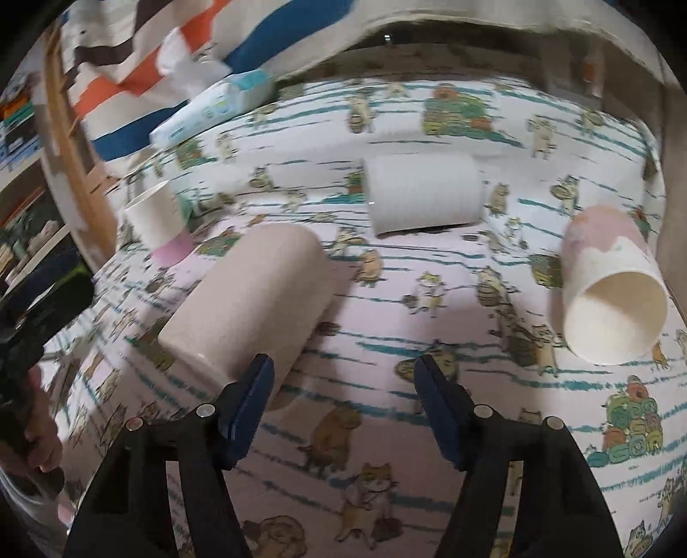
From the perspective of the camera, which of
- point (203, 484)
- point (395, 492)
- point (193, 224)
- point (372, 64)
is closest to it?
point (203, 484)

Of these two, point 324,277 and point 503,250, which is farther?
point 503,250

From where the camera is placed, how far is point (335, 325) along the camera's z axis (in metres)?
0.186

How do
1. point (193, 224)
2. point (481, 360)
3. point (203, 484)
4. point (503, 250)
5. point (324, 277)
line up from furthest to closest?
1. point (193, 224)
2. point (503, 250)
3. point (324, 277)
4. point (481, 360)
5. point (203, 484)

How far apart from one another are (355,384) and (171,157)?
1.517 ft

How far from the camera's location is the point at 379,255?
235 mm

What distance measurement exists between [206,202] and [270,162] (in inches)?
6.31

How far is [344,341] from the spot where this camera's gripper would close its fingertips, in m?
0.045

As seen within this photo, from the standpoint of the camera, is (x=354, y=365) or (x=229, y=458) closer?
(x=229, y=458)

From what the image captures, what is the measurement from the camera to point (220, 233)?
1.122 feet

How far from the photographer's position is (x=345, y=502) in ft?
0.320

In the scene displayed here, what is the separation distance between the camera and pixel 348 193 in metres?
0.322

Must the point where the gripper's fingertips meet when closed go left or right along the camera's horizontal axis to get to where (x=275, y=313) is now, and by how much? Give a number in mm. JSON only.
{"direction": "left", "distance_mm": 36}

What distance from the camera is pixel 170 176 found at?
0.374 metres

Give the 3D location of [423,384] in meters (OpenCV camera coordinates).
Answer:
(0.031, 0.037, 0.096)

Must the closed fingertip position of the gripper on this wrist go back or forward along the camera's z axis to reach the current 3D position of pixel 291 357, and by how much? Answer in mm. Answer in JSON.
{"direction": "forward", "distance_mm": 19}

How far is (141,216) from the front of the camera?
0.247 meters

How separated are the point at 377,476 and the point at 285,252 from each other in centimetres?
12.9

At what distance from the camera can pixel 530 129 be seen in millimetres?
182

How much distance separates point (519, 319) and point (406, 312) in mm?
83

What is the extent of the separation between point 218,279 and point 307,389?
0.083 metres

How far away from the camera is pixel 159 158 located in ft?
1.149

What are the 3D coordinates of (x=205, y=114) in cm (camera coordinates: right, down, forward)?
(-19.4, -24.5, 27.1)

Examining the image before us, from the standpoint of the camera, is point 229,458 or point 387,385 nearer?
point 229,458

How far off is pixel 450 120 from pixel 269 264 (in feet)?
0.739

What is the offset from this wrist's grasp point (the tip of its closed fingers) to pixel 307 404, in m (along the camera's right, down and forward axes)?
(-0.023, 0.030, 0.014)

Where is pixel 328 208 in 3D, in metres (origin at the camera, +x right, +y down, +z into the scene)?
(-0.019, -0.104, 0.324)
